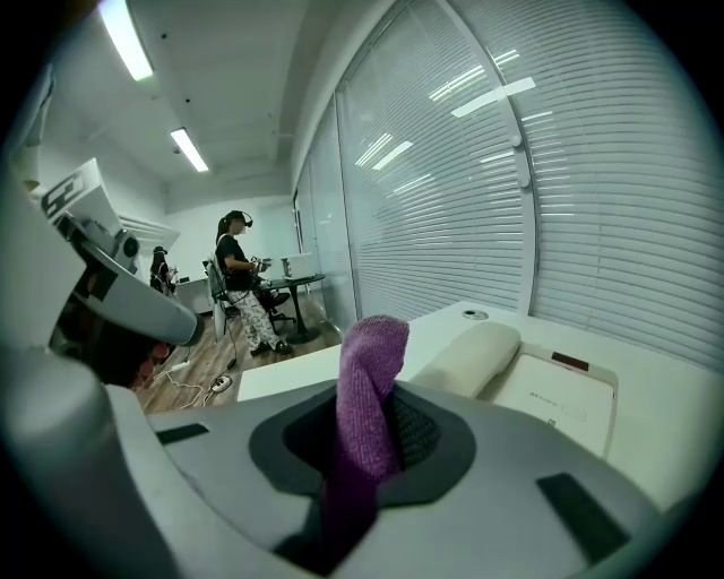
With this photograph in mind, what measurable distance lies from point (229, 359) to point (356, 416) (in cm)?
233.5

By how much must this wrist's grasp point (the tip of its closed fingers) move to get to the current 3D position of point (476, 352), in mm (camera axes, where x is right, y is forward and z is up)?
(107, 25, 0)

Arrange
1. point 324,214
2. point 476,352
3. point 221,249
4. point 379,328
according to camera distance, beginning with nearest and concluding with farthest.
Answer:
1. point 379,328
2. point 476,352
3. point 221,249
4. point 324,214

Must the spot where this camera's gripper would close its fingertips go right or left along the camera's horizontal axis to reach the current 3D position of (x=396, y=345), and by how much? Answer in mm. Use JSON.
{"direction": "right", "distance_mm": 25}

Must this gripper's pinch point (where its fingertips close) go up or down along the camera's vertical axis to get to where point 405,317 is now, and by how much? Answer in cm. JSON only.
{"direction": "down", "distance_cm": 7.1}

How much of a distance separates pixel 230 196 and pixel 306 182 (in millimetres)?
2405

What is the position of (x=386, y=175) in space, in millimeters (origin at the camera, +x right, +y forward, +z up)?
(109, 743, 576)

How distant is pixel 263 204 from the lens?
3.44 meters

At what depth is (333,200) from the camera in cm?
139.8

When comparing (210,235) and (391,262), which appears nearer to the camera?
(391,262)

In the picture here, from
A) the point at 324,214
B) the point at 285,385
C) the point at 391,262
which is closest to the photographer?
the point at 285,385

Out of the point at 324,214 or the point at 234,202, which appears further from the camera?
the point at 234,202

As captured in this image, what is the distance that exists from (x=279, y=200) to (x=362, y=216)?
369.6 cm

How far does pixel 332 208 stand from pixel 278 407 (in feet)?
5.38

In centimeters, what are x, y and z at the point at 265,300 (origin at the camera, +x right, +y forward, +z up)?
(-134.9, 214.3, -10.5)

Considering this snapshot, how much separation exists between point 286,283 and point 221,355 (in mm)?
1296

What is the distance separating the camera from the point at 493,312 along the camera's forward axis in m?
0.39

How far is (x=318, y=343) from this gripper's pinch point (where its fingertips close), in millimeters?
1946

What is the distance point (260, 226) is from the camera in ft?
11.53

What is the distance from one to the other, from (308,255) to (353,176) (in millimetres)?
1041

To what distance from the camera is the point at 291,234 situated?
3.87 meters

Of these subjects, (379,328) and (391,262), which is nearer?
(379,328)

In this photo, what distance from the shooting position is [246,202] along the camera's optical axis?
326.0 cm

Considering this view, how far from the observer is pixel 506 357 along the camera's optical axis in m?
0.12

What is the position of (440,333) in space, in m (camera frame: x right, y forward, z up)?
(0.159, 0.334, -0.084)

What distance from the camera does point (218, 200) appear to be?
296.5 cm

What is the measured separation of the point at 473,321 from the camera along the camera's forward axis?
14.15 inches
